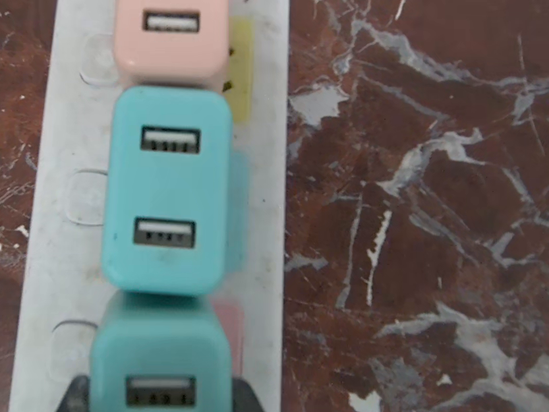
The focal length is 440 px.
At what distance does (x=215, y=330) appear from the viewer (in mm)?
86

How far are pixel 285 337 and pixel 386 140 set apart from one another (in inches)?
3.07

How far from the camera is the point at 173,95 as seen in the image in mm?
89

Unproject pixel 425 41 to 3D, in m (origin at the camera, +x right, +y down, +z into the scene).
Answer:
(0.056, -0.062, 0.190)

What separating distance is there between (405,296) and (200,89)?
11.6 centimetres

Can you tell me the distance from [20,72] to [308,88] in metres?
0.114

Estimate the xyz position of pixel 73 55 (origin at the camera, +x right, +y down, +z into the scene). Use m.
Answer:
(-0.063, -0.044, 0.127)

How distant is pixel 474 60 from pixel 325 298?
104 mm

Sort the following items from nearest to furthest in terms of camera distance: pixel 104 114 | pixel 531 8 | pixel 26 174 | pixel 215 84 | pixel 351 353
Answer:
pixel 215 84 → pixel 104 114 → pixel 26 174 → pixel 351 353 → pixel 531 8

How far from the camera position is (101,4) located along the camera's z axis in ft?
0.425

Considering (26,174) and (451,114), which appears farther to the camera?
(451,114)

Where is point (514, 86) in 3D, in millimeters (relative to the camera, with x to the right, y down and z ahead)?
(87, -45, 197)

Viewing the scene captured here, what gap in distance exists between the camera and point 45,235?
12.2 cm

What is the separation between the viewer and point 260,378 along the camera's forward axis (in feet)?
0.431

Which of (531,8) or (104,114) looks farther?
(531,8)

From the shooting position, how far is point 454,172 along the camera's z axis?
189 millimetres

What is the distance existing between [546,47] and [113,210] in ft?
0.611

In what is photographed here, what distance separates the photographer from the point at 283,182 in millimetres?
140

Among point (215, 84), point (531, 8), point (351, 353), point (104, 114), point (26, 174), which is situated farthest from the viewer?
point (531, 8)

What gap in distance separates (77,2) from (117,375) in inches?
4.26

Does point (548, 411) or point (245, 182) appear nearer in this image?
point (245, 182)

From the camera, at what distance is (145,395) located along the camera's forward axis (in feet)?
0.270

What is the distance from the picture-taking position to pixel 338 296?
6.93 inches
